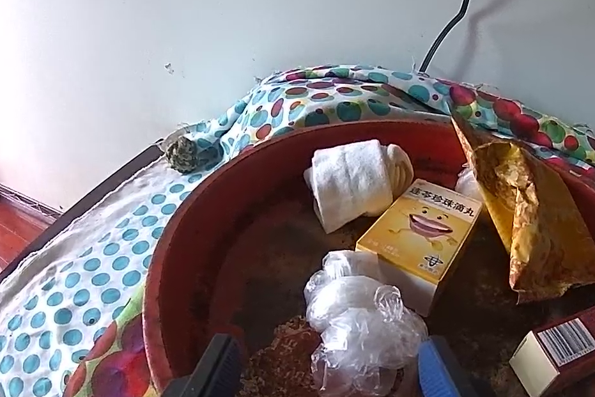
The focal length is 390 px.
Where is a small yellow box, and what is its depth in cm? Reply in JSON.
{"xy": [418, 237], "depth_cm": 21.7}
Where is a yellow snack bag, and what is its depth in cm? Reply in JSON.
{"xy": [532, 208], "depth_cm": 20.1}
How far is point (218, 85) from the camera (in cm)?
57.7
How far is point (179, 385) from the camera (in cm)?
8.6
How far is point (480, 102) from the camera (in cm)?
39.4
